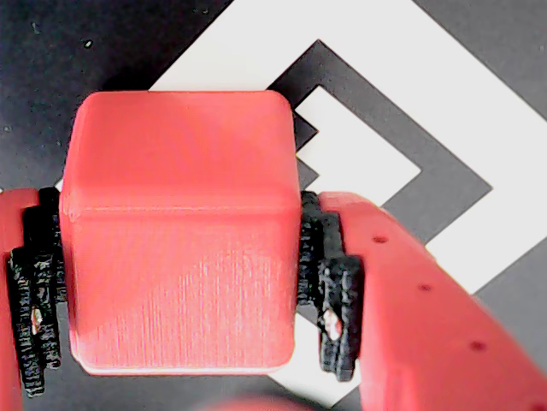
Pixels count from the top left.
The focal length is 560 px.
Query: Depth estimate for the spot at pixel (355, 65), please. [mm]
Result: 71 millimetres.
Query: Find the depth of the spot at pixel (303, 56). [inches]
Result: 2.7 inches.
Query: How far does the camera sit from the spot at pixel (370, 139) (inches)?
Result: 3.0 inches.
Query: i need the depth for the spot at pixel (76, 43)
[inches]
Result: 2.7 inches.
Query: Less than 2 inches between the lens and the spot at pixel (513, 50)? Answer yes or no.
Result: No.
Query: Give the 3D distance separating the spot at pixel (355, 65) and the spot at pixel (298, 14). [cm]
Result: 1.0 centimetres.
